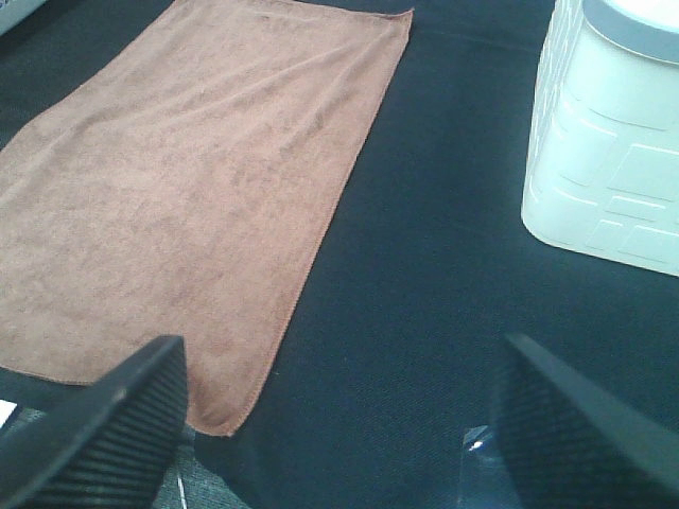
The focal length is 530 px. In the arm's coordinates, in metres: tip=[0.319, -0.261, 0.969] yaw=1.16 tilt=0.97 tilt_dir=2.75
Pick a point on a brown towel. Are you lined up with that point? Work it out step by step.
Brown towel: pixel (168, 196)
Where the gripper would land if lowered vertically: below the image
Error right in the image ~ -0.154 m
Error up in the image ~ 0.268 m
Image right, in the arm's axes = (cos(yaw), sin(yaw)) = (cos(1.16), sin(1.16)) = (0.399, 0.917)
Image up, in the arm's axes = (-sin(yaw), cos(yaw)) = (-0.917, 0.399)
Move = error right * image right + error up * image up = -0.154 * (0.399, 0.917) + 0.268 * (-0.917, 0.399) = (-0.307, -0.034) m
New position = tip + move = (0.319, -0.261) + (-0.307, -0.034) = (0.012, -0.295) m
Distance to move = sqrt((-0.307)**2 + (-0.034)**2) = 0.309 m
Lined up (within 0.02 m)? 0.309 >= 0.02, so no
